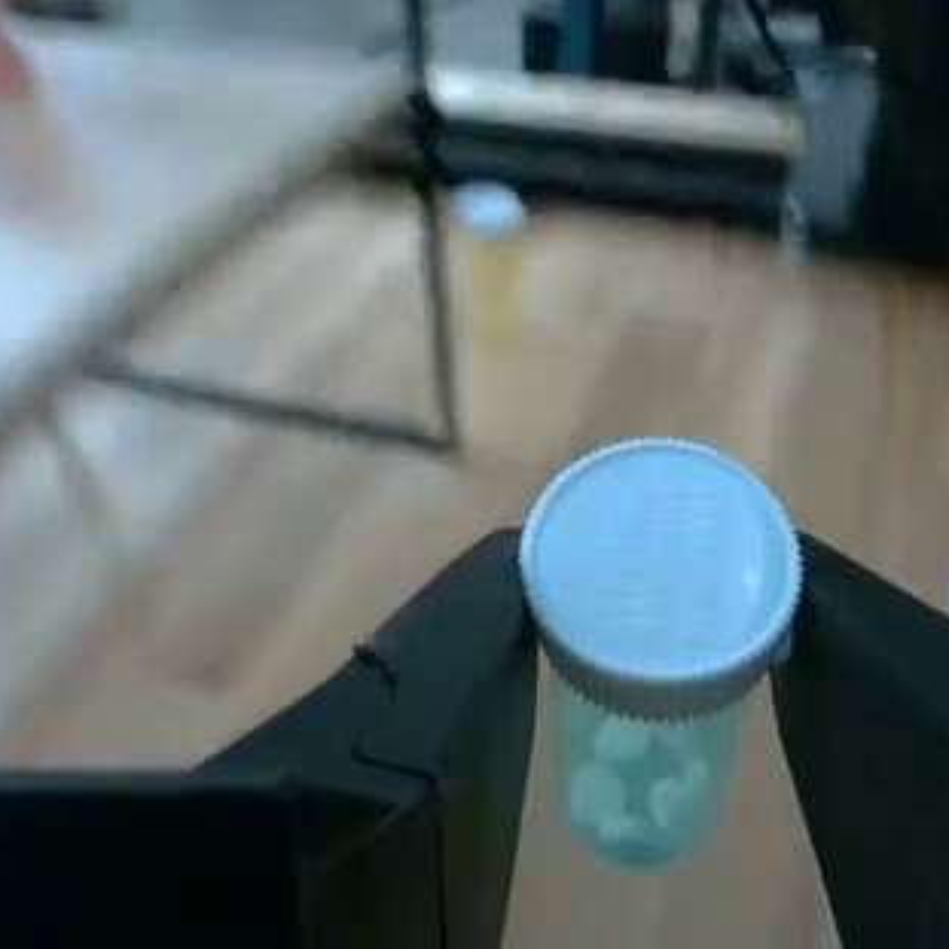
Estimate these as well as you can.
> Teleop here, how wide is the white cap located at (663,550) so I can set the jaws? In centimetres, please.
2.5 cm
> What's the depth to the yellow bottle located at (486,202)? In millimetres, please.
425 mm
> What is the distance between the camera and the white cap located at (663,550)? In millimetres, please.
90 mm
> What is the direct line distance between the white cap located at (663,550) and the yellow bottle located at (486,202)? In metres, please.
0.352 m
